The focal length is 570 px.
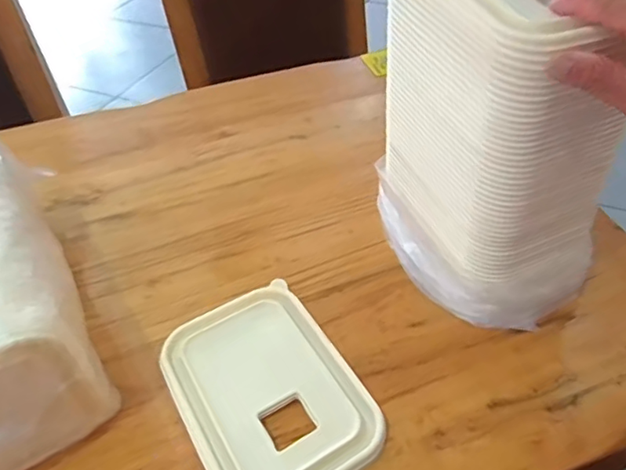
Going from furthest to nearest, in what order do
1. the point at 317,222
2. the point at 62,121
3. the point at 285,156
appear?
the point at 62,121 > the point at 285,156 > the point at 317,222

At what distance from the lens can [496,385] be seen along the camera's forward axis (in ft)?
1.538

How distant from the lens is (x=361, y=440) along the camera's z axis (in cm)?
43.8

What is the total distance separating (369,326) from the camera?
527 mm

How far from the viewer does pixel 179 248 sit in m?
0.633

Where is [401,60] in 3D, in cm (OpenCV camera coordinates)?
(7.8, -15.3, 49.2)

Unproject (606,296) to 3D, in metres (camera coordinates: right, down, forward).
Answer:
(0.283, 0.059, 0.522)

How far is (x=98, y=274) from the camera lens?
61.7 centimetres

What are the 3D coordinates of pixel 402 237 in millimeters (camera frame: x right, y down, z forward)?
(92, 3, 575)

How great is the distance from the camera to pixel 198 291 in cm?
58.1

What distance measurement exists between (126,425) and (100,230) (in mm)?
255

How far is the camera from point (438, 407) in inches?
18.18

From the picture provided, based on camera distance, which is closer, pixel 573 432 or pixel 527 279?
pixel 573 432

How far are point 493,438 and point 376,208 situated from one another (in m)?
0.285

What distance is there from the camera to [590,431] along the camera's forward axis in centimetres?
43.7

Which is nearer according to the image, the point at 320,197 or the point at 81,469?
the point at 81,469

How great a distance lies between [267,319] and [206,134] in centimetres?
35.2

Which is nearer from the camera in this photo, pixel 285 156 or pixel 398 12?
pixel 398 12

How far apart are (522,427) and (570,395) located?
0.181ft

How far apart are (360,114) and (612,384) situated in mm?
467

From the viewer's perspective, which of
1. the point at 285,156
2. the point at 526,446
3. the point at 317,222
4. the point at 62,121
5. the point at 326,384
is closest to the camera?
the point at 526,446

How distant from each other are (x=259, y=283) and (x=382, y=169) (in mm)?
174

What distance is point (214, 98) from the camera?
862mm
